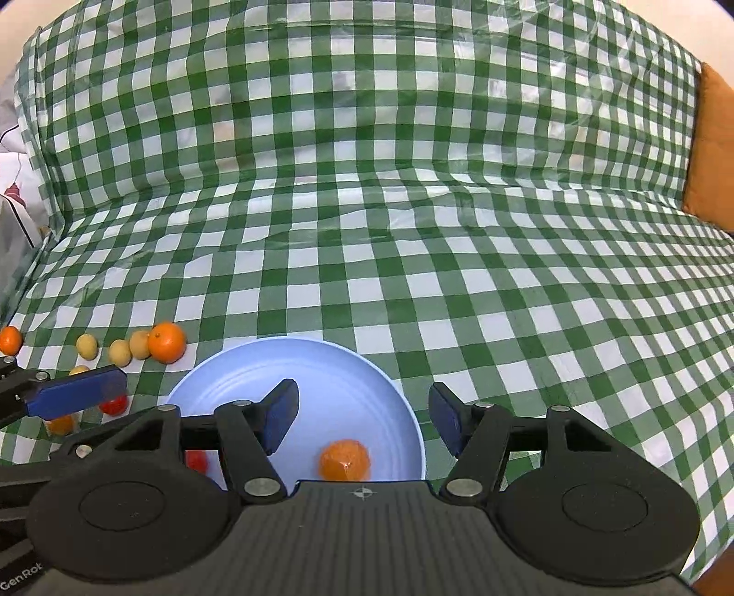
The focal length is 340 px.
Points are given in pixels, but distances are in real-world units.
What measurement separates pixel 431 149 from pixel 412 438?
0.448 m

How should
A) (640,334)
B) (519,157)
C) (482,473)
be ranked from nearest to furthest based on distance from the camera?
(482,473) < (640,334) < (519,157)

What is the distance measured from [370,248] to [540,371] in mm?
223

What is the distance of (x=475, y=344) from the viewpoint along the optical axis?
30.7 cm

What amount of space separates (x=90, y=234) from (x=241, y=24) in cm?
39.6

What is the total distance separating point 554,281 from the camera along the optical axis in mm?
355

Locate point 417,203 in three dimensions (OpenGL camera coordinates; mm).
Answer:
(71, 139, -438)

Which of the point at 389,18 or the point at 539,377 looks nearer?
the point at 539,377

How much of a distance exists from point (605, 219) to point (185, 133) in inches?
27.44

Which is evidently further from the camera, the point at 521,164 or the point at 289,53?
the point at 521,164

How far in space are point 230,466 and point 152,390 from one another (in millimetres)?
265

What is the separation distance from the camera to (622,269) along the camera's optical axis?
1.273ft

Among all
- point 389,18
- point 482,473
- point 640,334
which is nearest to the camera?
point 482,473

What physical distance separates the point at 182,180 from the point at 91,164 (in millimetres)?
185

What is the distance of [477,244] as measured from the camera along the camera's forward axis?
39.6 centimetres

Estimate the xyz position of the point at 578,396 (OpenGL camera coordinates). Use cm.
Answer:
(19.8, -8.2, -26.4)

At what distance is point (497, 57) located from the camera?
15.86 inches

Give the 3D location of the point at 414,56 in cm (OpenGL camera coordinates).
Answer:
(7.5, 37.1, -40.4)

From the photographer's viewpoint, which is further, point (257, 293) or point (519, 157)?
point (519, 157)

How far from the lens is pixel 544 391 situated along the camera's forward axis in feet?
0.886

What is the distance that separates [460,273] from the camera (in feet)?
1.182

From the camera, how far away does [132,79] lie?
341 millimetres

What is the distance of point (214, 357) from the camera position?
256 millimetres
